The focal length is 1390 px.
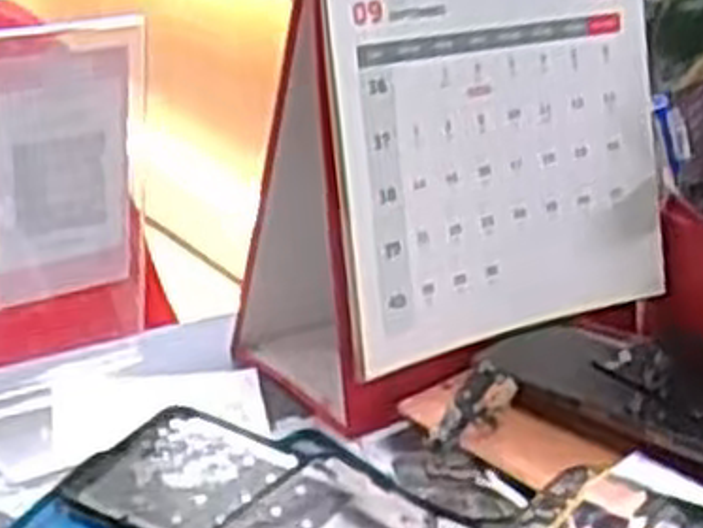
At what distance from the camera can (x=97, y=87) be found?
0.580 m

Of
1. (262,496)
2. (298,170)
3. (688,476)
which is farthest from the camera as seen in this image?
(298,170)

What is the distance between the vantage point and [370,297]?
2.069ft

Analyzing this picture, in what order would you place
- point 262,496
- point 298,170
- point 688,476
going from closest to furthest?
point 262,496 < point 688,476 < point 298,170

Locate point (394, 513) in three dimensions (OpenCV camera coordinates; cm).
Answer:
(1.7, 9.5, 53.2)

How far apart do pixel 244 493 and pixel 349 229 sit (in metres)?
0.135

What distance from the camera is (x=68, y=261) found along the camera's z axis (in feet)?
1.995

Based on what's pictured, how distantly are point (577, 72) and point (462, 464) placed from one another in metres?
0.215

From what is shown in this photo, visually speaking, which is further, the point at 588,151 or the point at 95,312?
the point at 588,151

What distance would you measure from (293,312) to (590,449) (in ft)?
0.557

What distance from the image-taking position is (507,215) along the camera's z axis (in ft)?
2.247

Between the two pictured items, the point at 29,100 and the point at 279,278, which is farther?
the point at 279,278

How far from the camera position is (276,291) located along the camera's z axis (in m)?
0.705

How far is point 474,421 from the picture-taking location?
2.101ft

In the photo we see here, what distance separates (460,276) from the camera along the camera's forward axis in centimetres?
66.7

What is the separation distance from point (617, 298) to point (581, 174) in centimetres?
7.0

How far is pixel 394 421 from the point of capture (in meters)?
0.649

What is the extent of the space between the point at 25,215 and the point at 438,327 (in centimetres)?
19.9

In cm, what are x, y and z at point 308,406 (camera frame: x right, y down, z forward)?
(-2.1, 7.0, 68.0)

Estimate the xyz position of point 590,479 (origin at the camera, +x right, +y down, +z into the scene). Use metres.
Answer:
(0.102, 0.092, 0.589)

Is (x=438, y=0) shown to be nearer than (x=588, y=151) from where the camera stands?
Yes

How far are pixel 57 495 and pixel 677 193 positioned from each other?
361mm

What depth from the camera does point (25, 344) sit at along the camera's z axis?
0.614 meters
